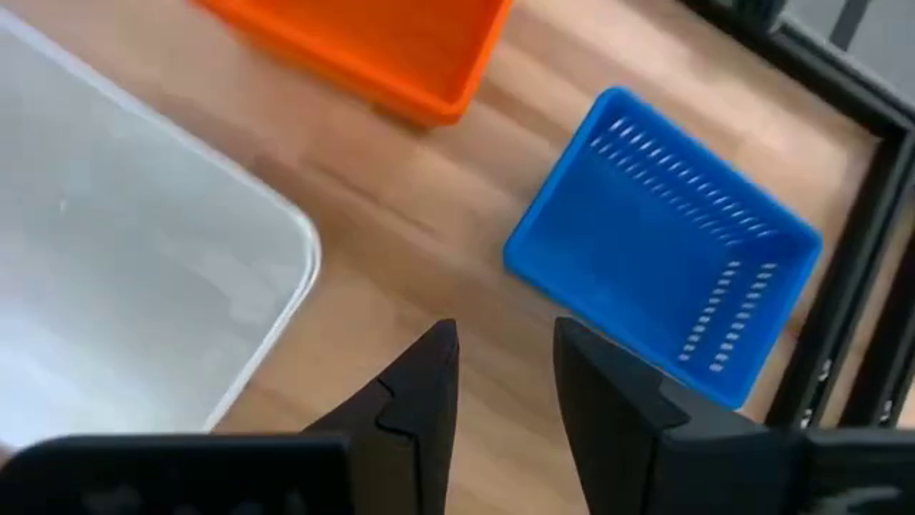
Would the blue basket seen at (x=652, y=241) survive a crop that discards the left half of the image? yes
Between saying the blue basket seen at (x=652, y=241) is on the photo's right and saying it is on the photo's left, which is the mistake, the first or the second? the second
